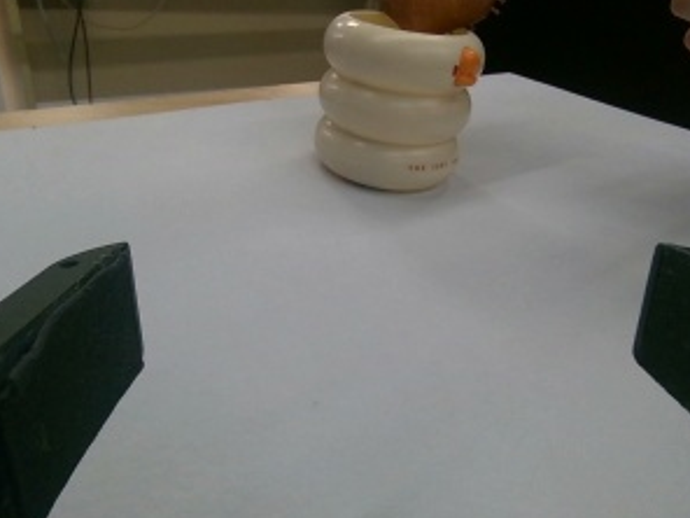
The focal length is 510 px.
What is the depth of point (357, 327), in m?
0.225
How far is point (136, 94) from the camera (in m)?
1.534
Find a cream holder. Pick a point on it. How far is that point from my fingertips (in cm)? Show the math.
Where the fingertips would meet: at (378, 261), depth ≈ 11.2 cm
Cream holder: at (399, 78), depth ≈ 29.7 cm
Forward = object depth - fingertip depth = 29.7 - 11.2 = 18.5 cm
Right of the fingertips ≈ 2.9 cm
Down from the fingertips ≈ -10.4 cm
Distance = √(forward² + right² + down²) = √(18.5² + 2.9² + (-10.4)²) = 21.4 cm
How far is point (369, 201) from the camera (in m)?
0.328
